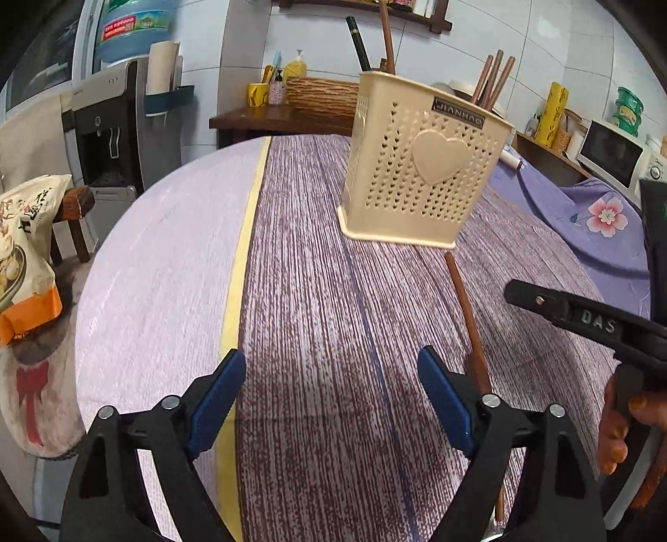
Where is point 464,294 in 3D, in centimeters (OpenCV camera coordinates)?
(11.7, 1.2, 20.7)

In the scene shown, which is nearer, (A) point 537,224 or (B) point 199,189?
(B) point 199,189

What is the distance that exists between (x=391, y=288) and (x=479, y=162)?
14.4 centimetres

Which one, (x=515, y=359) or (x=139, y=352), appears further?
(x=515, y=359)

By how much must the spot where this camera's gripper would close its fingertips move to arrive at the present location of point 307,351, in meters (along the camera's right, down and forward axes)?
(-0.016, 0.009, 0.023)

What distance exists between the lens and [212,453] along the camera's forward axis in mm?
98

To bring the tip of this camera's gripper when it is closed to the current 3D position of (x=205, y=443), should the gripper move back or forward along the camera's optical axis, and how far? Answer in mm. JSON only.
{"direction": "back", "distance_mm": 68}

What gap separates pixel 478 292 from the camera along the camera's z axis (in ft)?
0.72

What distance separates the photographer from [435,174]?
197 mm

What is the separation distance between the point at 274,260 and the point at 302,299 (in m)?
0.04

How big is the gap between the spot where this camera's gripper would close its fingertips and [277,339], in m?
0.04

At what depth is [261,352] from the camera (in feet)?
0.48

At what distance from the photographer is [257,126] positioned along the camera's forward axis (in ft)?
2.16

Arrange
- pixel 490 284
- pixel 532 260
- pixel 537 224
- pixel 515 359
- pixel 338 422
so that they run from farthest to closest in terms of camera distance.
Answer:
pixel 537 224, pixel 532 260, pixel 490 284, pixel 515 359, pixel 338 422

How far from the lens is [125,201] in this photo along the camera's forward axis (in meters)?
0.60

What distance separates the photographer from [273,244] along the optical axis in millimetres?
220

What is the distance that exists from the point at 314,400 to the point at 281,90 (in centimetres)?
109.8

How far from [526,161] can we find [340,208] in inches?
32.82

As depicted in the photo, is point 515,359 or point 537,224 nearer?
point 515,359

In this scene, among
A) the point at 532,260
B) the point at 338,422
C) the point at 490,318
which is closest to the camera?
the point at 338,422

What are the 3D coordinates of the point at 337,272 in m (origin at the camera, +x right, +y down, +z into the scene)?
(0.003, -0.007, 0.207)

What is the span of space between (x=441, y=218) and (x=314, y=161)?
0.779 ft

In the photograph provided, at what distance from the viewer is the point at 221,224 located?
0.751 feet

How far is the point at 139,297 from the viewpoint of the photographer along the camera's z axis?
0.15 meters

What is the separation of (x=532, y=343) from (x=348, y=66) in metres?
1.19

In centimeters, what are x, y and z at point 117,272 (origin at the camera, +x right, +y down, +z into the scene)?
(-18.9, -0.7, 16.4)

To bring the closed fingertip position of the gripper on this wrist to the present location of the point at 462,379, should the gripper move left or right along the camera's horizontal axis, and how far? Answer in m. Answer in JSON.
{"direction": "right", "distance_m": 0.048}
